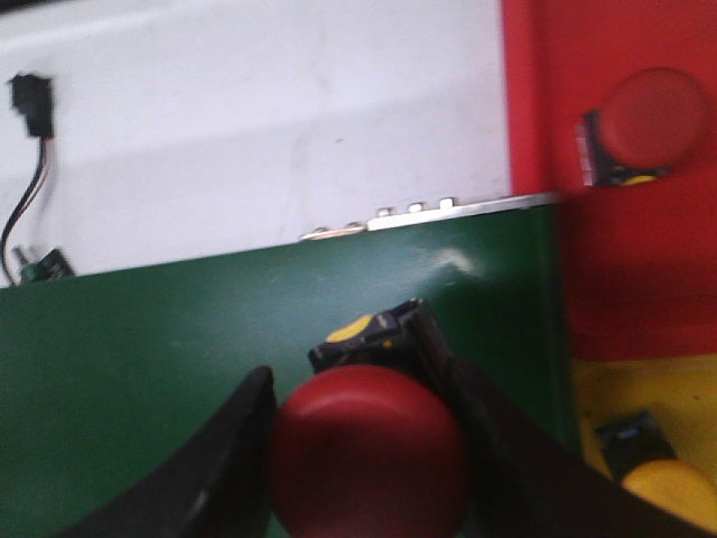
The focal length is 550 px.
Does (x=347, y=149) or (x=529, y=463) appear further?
(x=347, y=149)

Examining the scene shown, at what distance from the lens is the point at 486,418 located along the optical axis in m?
0.087

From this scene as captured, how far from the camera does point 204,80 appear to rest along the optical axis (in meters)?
0.336

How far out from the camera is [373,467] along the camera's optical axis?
0.293ft

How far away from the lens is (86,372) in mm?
275

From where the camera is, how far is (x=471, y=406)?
9.3cm

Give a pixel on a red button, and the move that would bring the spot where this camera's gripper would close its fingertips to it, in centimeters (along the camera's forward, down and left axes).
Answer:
[366, 450], offset (-2.7, -0.1, 0.1)

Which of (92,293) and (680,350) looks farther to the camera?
(92,293)

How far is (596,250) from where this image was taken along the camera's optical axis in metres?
0.280

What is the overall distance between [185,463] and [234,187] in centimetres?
26.7

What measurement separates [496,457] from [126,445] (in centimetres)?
24.0

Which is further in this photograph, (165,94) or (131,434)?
(165,94)

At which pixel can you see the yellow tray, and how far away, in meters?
(616, 387), 0.277 meters

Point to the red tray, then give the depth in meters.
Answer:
[626, 257], 0.277 meters

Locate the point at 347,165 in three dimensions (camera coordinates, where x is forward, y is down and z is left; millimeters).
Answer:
(315, -52, 4)

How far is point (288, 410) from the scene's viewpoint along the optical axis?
3.73 inches

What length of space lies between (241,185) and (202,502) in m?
0.276

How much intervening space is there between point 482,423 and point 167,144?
303 millimetres

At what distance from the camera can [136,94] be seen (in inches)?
13.64

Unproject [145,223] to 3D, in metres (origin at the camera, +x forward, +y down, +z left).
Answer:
(0.344, -0.020, 0.131)

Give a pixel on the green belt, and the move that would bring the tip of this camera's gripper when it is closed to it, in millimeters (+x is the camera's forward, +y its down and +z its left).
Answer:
(167, 337), offset (147, 7, 93)
